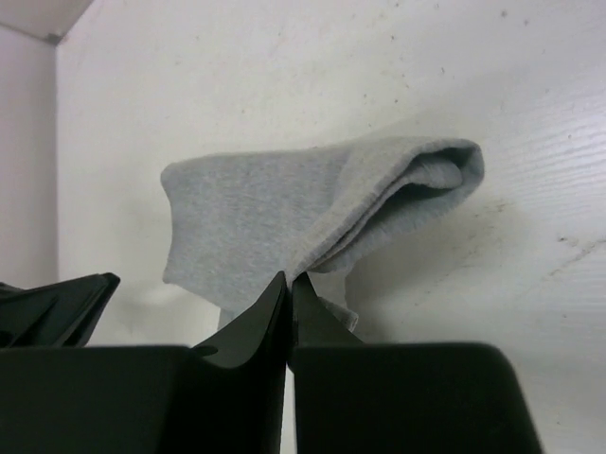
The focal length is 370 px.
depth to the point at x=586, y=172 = 194 mm.
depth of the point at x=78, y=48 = 656 mm.
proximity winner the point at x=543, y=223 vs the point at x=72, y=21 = The point at x=543, y=223.
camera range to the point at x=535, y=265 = 207 mm.
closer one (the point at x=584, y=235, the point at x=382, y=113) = The point at x=584, y=235.
